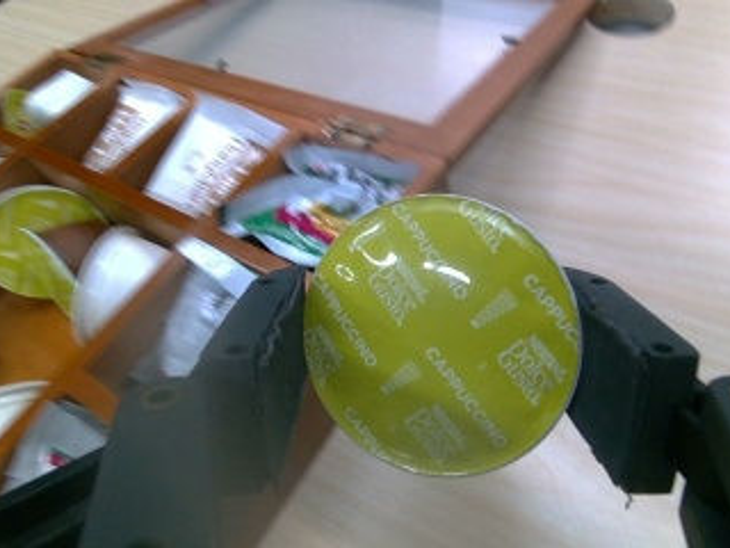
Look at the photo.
Give me the depth of the surface at (715,195). Use centimeters. Round it. -> About 21 cm from the camera.
What's the distance from my viewpoint to the green-lidded Dolce Gusto Cappuccino capsule at (443,334) (centimeters)? Round it. -> 8 cm, roughly.
Report the depth value at the surface at (398,101). Use centimeters. Round it. -> The camera is 28 cm from the surface at (398,101).
Is the surface at (432,526) further away from the camera than the surface at (372,26)? Answer yes or no. -> no
Between the green-lidded Dolce Gusto Cappuccino capsule at (443,334) and the surface at (432,526), how far is it (centimeters)? Round it. -> Looks like 11 cm.
How far is the surface at (726,108) from where the picture was taken (centimeters)? Round it. -> About 23 cm.
